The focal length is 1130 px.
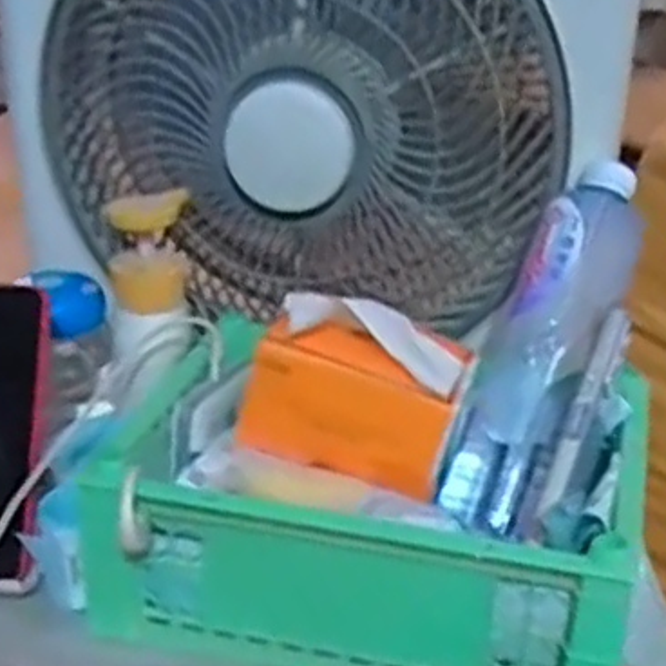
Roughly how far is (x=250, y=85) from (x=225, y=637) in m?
0.324

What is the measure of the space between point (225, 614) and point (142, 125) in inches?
12.30

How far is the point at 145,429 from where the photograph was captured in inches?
25.08

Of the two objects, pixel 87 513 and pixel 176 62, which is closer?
pixel 87 513

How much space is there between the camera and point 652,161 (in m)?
0.921

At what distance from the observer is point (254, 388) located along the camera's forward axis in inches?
25.05

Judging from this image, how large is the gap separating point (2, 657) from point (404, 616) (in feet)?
0.728

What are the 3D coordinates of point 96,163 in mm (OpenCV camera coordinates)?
(-157, -112, 758)

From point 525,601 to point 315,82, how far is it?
0.348m

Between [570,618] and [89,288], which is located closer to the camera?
[570,618]

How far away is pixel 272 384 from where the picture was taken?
63.0cm

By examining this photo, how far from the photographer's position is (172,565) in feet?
1.959

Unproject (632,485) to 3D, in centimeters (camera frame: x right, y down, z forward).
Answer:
(15.9, 8.1, 59.2)

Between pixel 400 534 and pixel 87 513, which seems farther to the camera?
pixel 87 513

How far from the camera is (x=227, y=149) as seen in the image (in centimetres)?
72.2

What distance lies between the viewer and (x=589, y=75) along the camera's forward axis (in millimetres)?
686

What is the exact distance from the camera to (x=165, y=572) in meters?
0.599

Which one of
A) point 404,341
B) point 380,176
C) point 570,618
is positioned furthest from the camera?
point 380,176

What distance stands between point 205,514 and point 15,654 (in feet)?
0.468

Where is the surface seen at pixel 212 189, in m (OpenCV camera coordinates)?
(-0.081, -0.096, 0.764)

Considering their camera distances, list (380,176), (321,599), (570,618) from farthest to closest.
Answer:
1. (380,176)
2. (321,599)
3. (570,618)

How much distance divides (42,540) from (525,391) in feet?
0.919

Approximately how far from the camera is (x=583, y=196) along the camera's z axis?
2.134 feet
